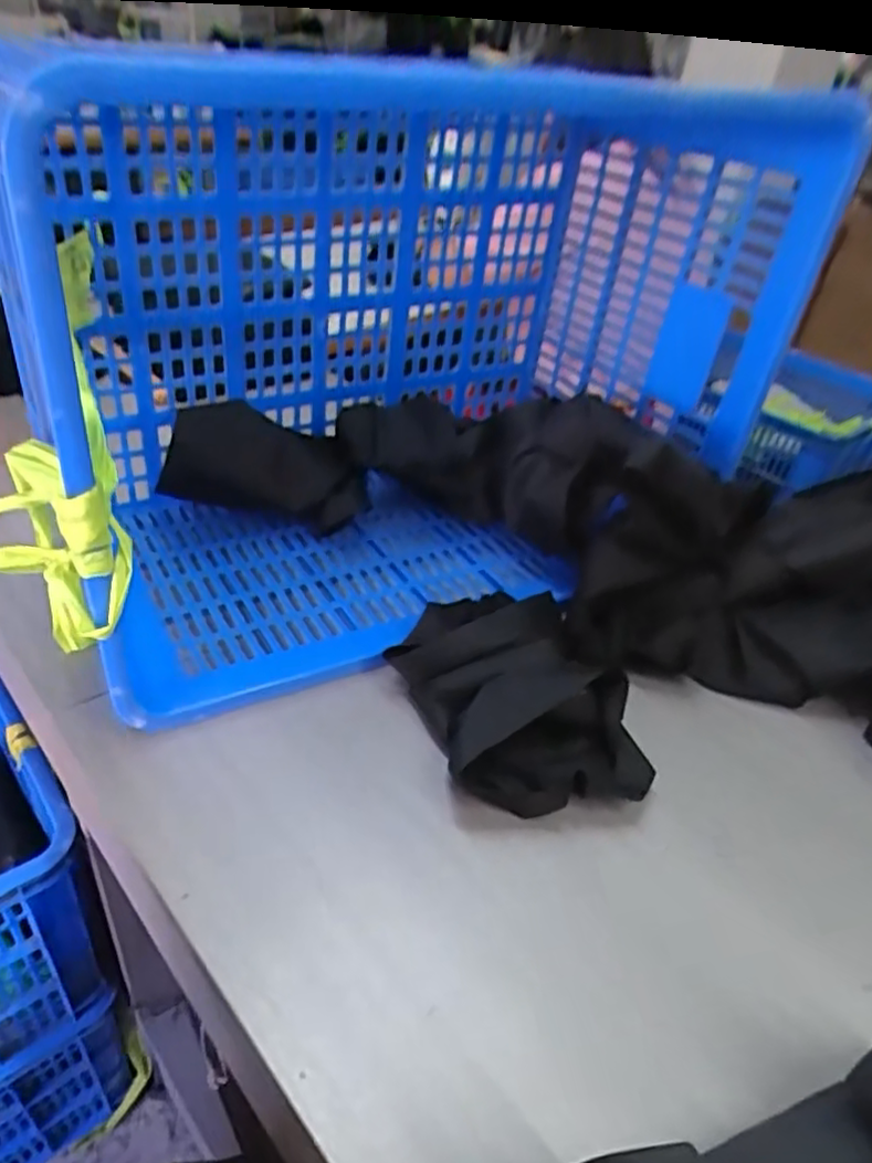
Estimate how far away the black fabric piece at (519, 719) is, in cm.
58.3
